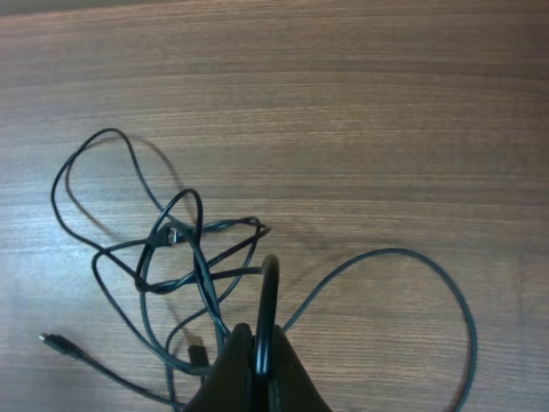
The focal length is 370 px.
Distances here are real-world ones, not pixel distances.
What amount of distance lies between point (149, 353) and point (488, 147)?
351 millimetres

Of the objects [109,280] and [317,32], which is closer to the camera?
[109,280]

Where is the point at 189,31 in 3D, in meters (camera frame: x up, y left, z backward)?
(0.188, 0.092, -0.395)

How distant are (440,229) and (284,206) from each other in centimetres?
13.6

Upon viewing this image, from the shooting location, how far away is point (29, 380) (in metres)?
0.317

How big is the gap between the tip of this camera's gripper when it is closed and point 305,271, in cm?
23.1

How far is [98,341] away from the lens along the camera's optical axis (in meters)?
0.321

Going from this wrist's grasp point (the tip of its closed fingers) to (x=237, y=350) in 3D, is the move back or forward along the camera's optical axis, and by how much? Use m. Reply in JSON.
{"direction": "back", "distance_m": 0.020}

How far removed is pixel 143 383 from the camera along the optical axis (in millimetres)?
310

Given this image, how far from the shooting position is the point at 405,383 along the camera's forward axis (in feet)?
0.971

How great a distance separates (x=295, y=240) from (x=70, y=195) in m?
0.227

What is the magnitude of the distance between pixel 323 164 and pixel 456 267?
144mm

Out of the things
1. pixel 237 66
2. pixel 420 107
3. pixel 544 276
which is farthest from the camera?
pixel 237 66

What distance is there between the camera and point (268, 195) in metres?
0.343

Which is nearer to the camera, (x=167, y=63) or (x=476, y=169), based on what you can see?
(x=476, y=169)

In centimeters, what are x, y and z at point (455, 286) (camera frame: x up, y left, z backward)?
(-6.7, -15.0, -31.2)

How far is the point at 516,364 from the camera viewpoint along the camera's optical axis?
0.294 meters

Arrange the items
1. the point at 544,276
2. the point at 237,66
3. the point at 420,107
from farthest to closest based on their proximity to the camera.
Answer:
1. the point at 237,66
2. the point at 420,107
3. the point at 544,276

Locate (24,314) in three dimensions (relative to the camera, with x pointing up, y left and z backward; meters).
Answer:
(-0.100, 0.232, -0.332)

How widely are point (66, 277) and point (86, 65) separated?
8.99 inches

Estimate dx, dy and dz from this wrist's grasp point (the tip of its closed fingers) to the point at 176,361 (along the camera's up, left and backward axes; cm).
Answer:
(-9.8, 7.9, -21.8)

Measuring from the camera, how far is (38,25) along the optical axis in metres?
0.415

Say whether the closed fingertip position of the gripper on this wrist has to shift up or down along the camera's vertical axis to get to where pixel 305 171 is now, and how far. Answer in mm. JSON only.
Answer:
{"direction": "up", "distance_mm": 67}

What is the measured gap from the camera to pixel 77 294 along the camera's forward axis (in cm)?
33.3

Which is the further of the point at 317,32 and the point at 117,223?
the point at 317,32

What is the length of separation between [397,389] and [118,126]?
0.352m

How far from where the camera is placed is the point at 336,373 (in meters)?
0.301
